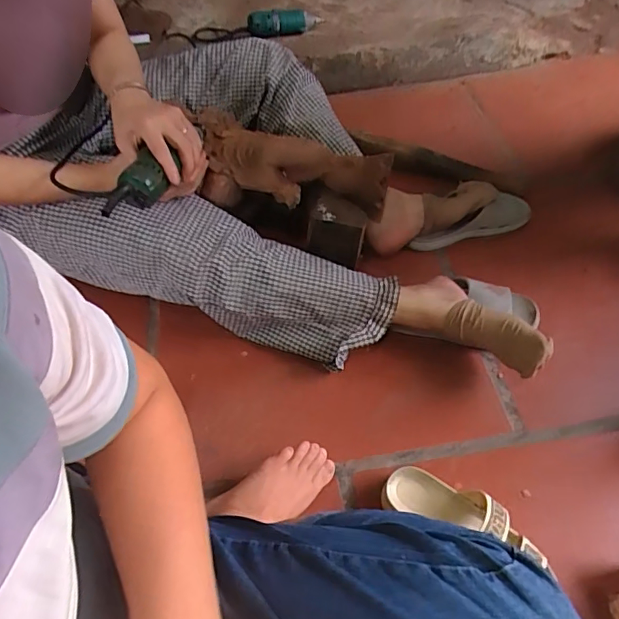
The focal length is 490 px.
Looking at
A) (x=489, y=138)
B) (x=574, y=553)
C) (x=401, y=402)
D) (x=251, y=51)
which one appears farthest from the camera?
(x=489, y=138)

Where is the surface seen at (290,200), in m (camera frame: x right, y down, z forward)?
(-0.030, -0.168, 0.757)

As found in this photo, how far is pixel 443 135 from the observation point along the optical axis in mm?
1266

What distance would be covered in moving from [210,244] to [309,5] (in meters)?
1.064

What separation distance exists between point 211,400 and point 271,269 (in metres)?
0.237

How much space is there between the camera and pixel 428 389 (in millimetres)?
739

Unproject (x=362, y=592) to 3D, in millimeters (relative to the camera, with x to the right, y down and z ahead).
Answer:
(33, 174, 303)

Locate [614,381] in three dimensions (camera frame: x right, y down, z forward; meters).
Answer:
(0.462, 0.110, 0.746)

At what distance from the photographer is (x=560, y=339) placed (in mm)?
783

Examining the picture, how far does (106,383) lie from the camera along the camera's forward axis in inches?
11.05

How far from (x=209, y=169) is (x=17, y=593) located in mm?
619

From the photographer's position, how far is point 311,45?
123.6 cm

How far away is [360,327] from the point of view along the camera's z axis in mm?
721

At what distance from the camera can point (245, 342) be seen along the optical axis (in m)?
0.777

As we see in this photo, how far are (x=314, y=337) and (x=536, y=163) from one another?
858 mm

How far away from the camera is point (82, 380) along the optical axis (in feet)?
0.855

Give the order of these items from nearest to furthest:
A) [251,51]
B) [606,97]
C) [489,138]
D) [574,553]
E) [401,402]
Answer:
[574,553], [401,402], [251,51], [606,97], [489,138]

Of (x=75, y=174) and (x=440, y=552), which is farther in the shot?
(x=75, y=174)

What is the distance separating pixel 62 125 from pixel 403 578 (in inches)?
30.93

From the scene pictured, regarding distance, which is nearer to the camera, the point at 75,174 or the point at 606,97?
the point at 75,174

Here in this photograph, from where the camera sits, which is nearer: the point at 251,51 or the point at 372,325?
the point at 372,325

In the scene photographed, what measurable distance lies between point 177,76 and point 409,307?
0.571 meters

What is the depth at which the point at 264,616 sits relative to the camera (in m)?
0.310
